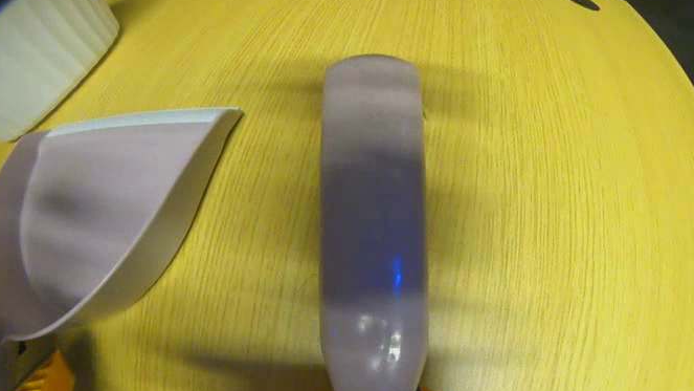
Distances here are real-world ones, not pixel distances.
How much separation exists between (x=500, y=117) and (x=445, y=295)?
106 millimetres

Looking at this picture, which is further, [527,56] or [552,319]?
[527,56]

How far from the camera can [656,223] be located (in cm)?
13.3

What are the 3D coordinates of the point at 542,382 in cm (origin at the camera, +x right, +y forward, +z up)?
(9.1, 11.2, -9.3)

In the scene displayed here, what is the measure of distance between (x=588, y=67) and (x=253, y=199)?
0.234 m

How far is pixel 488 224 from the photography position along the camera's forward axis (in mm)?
139

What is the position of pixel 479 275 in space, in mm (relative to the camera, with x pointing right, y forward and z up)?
(57, 132, -37)

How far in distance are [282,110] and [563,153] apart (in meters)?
0.147

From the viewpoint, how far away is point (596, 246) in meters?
0.132

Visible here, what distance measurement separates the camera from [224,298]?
13.9cm

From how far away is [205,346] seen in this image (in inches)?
5.19

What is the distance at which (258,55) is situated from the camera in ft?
0.602

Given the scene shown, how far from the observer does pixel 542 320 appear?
12.3 cm

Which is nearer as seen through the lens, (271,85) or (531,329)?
(531,329)

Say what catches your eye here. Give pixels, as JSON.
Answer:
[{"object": "small broom", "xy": [372, 229]}]

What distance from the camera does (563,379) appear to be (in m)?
0.111

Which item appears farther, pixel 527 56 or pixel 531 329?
pixel 527 56

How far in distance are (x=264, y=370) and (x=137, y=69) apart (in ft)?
0.762
